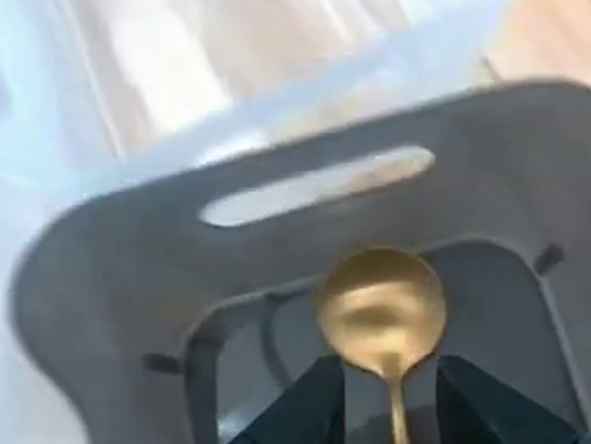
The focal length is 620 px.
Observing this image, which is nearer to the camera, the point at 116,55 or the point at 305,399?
the point at 305,399

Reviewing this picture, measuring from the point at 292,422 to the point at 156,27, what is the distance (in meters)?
0.21

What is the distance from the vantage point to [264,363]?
192mm

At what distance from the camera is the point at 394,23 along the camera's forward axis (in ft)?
0.78

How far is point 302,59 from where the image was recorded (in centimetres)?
23.7

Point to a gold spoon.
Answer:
(381,304)

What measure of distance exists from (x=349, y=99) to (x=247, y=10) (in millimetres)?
57

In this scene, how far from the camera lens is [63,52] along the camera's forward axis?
0.26m

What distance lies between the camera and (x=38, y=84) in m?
0.25

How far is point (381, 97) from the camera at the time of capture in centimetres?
22.7

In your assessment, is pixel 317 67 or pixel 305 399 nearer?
pixel 305 399

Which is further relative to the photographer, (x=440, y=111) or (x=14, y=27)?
(x=14, y=27)

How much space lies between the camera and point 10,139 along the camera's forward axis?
0.25 m

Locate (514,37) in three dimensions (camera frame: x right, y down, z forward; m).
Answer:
(0.081, -0.068, 0.227)

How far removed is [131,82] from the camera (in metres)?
0.25

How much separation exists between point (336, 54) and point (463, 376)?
16.7cm

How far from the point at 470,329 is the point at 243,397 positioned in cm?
7.4

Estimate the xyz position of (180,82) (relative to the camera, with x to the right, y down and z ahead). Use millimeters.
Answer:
(-43, -52, 243)
